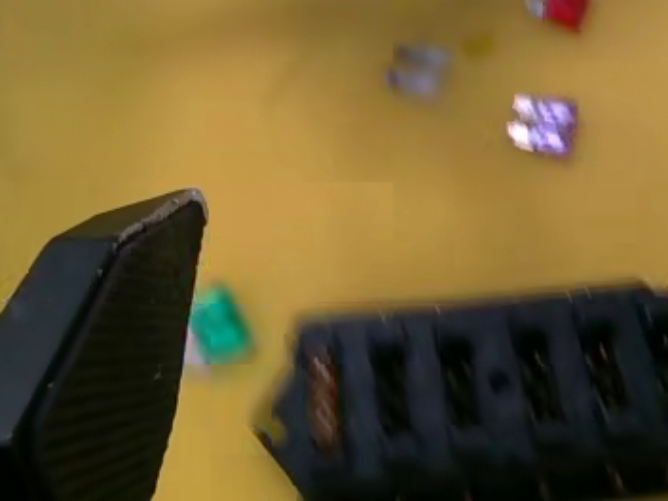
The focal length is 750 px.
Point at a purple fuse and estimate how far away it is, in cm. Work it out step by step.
Position in the image: (547, 112)
Edge pixels: (514, 109), (576, 117)
Size in the image = √((576 − 514)² + (117 − 109)²) = 63 px
Actual size ≈ 1.9 cm
Depth = focal length × actual size ÷ size in the image = 750 × 1.9 ÷ 63 = 22.6 cm
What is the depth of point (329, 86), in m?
0.230
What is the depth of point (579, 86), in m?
0.230
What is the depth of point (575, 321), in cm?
16.8
